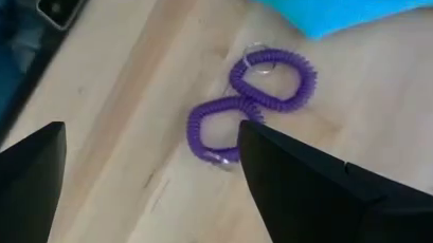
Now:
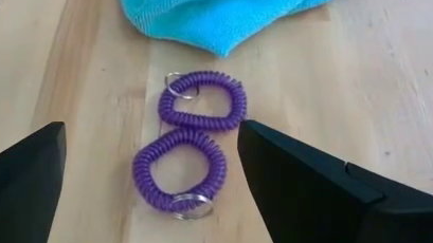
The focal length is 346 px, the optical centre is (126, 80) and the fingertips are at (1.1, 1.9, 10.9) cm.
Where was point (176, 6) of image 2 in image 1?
out of view
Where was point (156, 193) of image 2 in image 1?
[196, 142]
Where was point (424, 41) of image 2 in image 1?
out of view
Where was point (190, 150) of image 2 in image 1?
[242, 116]
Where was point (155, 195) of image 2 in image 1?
[195, 143]
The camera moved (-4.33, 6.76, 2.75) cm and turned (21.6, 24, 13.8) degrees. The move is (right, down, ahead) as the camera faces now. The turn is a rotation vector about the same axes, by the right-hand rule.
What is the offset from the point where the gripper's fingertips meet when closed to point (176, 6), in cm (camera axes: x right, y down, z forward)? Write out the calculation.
Same point in image 1: out of view, so can't triangulate
Depth by eye ~ 23.7 cm
Right of the camera = (x - centre x) * depth / focal length = (176 - 126) * 23.7 / 346 = 3.4 cm
Down from the camera = (y - centre y) * depth / focal length = (6 - 80) * 23.7 / 346 = -5.1 cm
Offset = (right, down, depth) - fingertips = (3.4, -5.1, 23.7) - (1.1, 1.9, 10.9) = (2.3, -7.0, 12.8) cm
Between the fingers? no
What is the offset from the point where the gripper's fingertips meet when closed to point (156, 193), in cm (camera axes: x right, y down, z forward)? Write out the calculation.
Same point in image 1: (196, 142)
Lens distortion: small
Without the rotation = (196, 142) rotated by (-21.6, -24, -13.8) degrees = (81, 290)
Disparity in y = 290 - 193 = 97 px
Pixels from centre = 290 - 80 = 210 px
Depth = (focal length * move down - pixels from centre * move ahead) / disparity = (346 * 6.76 - 210 * 2.75) / 97 = (2338.96 - 577.5) / 97 = 1761.46 / 97 = 18.2 cm
Right of the camera = (x - centre x) * depth / focal length = (156 - 126) * 18.2 / 346 = 1.6 cm
Down from the camera = (y - centre y) * depth / focal length = (193 - 80) * 18.2 / 346 = 5.9 cm
Offset = (right, down, depth) - fingertips = (1.6, 5.9, 18.2) - (1.1, 1.9, 10.9) = (0.5, 4.0, 7.3) cm
Between the fingers? no
